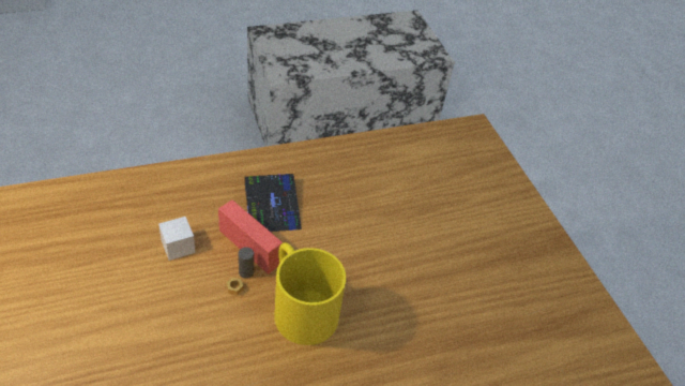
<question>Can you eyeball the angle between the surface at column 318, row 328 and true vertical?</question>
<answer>0 deg</answer>
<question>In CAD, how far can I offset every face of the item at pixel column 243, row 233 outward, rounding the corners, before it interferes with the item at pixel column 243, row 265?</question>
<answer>9mm</answer>
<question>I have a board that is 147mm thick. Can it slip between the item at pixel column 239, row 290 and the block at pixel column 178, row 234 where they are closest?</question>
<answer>nope</answer>
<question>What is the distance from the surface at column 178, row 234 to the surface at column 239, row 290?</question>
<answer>110mm</answer>
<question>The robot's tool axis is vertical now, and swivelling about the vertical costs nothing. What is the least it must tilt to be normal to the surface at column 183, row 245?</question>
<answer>89 deg</answer>
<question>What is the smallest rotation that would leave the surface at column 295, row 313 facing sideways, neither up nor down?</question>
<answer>0 deg</answer>
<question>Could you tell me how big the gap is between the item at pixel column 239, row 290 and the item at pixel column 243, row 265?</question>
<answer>9mm</answer>
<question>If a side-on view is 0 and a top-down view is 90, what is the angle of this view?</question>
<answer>47 deg</answer>
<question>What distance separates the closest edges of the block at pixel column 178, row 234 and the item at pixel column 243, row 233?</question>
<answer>42mm</answer>
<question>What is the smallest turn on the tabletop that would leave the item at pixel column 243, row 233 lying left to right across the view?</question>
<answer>43 deg</answer>
